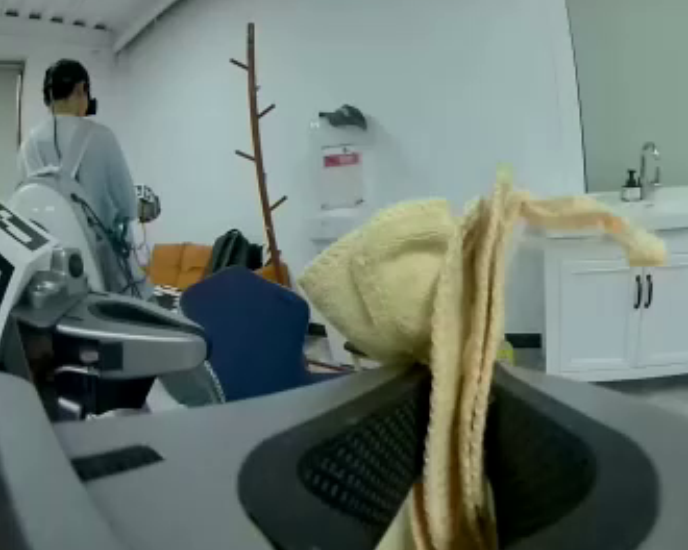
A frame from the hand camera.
**am i right that the crumpled pale-yellow terry cloth located at x=403, y=278 is further from camera than the spot at pixel x=676, y=80**
No

**depth of the spot at pixel x=184, y=190
(in centimeters) Roughly is fine. Tell me briefly.**
Close to 271 centimetres.

**i need the depth for the spot at pixel x=645, y=23
(in centimeters) Roughly is fine. Tell me briefly.**
The spot at pixel x=645, y=23 sits about 72 centimetres away.

**Any idea how far the crumpled pale-yellow terry cloth located at x=403, y=278 is from the spot at pixel x=247, y=205, in centimeters? Roughly is fine. Tell me briefly.**
They're about 236 centimetres apart.

**Depth of the spot at pixel x=226, y=9 from the viewer, in centimeters? Roughly is fine. Tell me briefly.**
It's roughly 197 centimetres from the lens.

**What's the straight distance from the spot at pixel x=384, y=484 over to the spot at pixel x=676, y=80, in centimeters? Roughly is fine. Tell me briefly.**
I'd say 189 centimetres.

